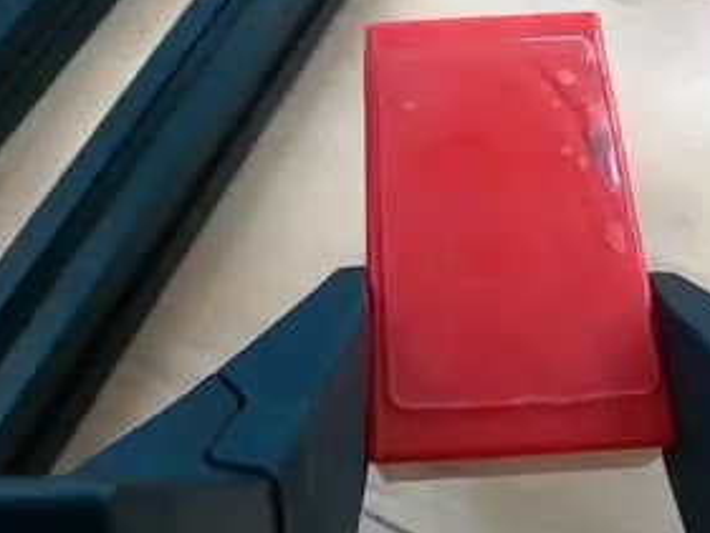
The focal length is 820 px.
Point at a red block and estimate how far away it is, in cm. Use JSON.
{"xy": [516, 365], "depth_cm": 9.3}
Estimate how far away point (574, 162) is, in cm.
10.5
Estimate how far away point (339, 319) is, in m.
0.085
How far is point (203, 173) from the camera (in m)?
0.162
